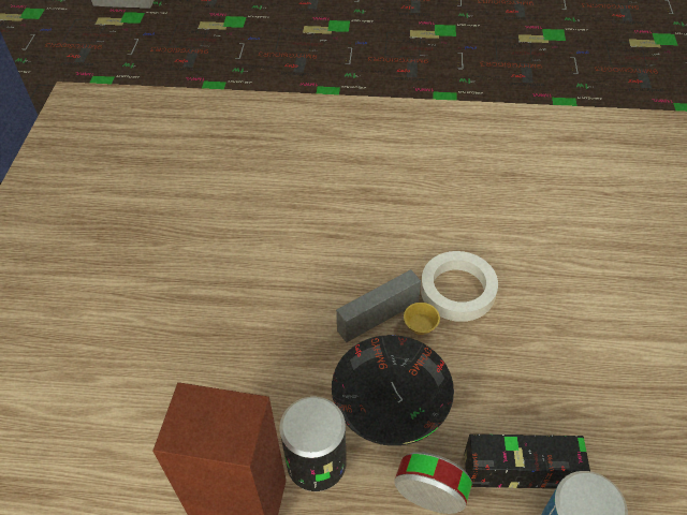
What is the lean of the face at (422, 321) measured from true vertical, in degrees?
89°

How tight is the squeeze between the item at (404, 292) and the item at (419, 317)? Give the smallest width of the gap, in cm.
0.8 cm

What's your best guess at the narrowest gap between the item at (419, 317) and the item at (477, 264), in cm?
0.5 cm

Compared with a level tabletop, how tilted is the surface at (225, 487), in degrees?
90°

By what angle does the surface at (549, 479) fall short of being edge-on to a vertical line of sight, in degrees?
0°

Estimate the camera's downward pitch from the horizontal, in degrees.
51°

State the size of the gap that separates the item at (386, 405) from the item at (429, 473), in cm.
1.1 cm

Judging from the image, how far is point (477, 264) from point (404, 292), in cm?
13.2 cm

